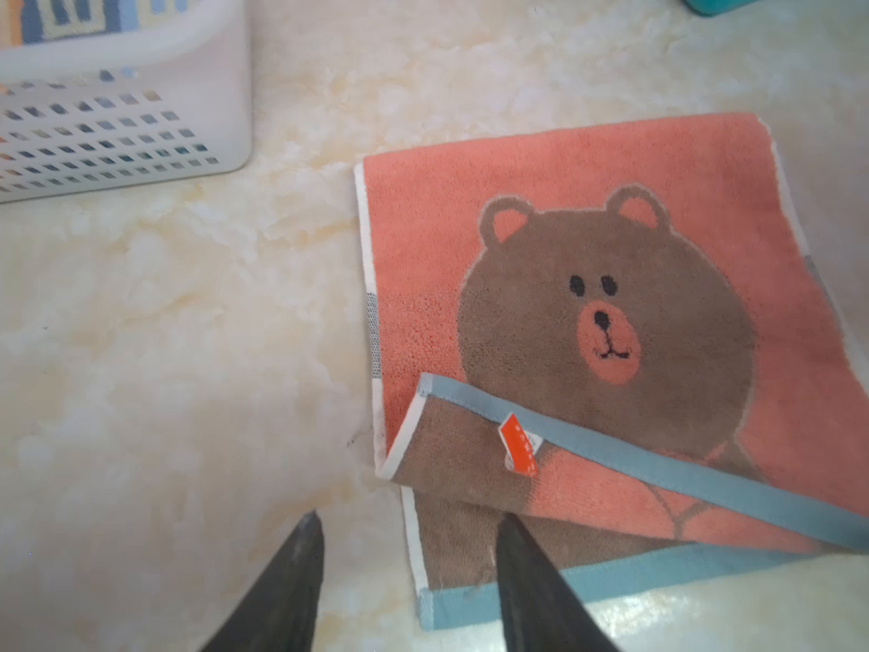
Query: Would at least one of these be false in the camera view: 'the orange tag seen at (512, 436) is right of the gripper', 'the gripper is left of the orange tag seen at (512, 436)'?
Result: No.
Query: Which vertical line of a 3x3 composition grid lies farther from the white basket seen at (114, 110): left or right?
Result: Right.
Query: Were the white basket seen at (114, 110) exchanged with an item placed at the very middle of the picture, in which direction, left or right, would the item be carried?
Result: Left.
